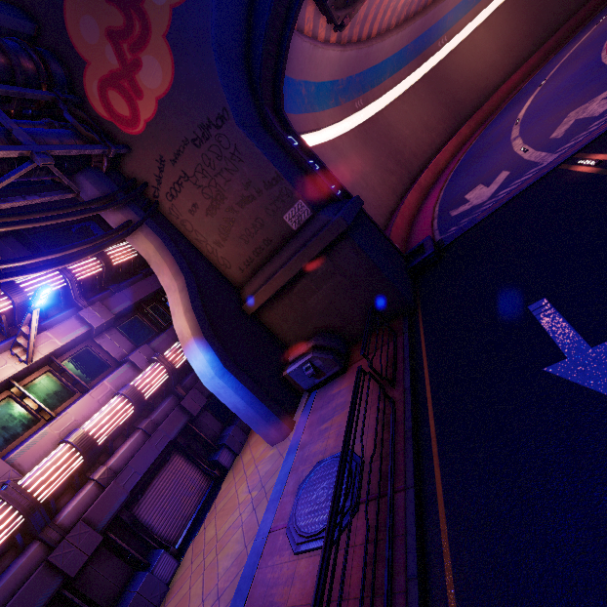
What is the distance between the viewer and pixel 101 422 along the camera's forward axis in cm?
911

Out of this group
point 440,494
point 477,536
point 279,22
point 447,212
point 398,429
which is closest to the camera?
point 477,536

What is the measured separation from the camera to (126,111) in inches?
424

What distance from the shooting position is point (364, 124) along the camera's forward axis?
24471 mm

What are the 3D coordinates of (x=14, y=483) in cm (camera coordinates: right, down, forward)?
(-659, 410, 721)

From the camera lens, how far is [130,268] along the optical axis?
544 inches

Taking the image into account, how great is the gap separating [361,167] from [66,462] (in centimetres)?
2126

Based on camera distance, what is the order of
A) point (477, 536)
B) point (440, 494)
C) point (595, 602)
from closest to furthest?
point (595, 602) → point (477, 536) → point (440, 494)

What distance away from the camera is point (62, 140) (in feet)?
31.6

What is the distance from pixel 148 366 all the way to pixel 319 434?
6834mm

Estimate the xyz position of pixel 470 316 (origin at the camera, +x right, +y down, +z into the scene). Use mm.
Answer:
(4305, 337, 7983)

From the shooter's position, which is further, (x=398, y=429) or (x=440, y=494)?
(x=398, y=429)

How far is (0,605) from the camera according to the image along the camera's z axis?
672cm

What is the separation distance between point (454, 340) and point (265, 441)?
22.0 feet

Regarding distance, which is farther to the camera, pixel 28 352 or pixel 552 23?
pixel 552 23

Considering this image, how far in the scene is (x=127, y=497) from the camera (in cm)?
900

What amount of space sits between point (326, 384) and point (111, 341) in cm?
806

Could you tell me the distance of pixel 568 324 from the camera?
18.3 feet

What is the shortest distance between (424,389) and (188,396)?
343 inches

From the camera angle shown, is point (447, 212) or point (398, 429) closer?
point (398, 429)

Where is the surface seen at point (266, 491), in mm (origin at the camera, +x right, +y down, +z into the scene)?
(-984, 5078, 8489)

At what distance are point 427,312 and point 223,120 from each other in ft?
29.4

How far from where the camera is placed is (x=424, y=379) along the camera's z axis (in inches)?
294
